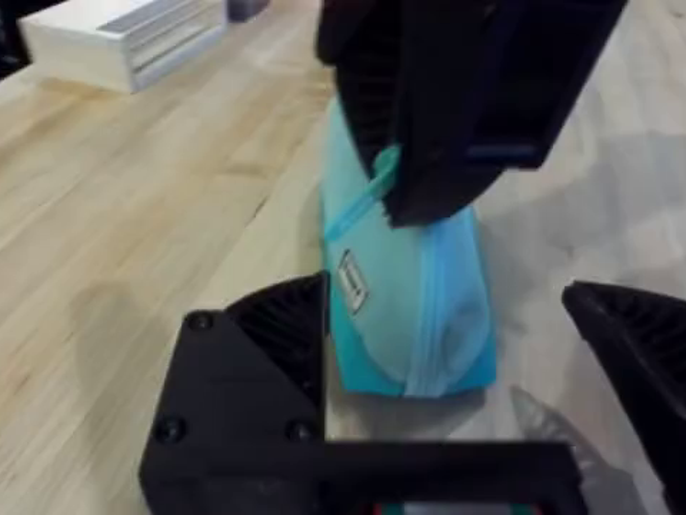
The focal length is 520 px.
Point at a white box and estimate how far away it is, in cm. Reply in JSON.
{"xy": [129, 33], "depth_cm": 50.0}
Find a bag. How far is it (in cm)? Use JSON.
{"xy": [415, 306], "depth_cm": 20.9}
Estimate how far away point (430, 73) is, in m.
0.13
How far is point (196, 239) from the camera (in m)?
0.36
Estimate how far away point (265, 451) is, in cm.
10.9
